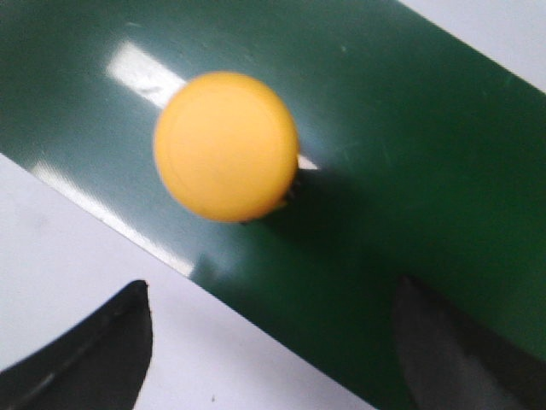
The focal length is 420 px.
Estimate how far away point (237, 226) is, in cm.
18.5
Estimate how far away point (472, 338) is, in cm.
8.2
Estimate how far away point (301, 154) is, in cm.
18.2
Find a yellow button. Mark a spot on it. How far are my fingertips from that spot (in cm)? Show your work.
Where the fingertips would meet: pixel (280, 310), depth ≈ 11.7 cm
Yellow button: pixel (226, 149), depth ≈ 8.5 cm
Ahead = object depth - fingertip depth = 8.5 - 11.7 = -3.2 cm
Right of the fingertips ≈ -1.2 cm
Down from the fingertips ≈ -4.1 cm
Straight-line distance = √(ahead² + right² + down²) = √((-3.2)² + (-1.2)² + (-4.1)²) = 5.3 cm
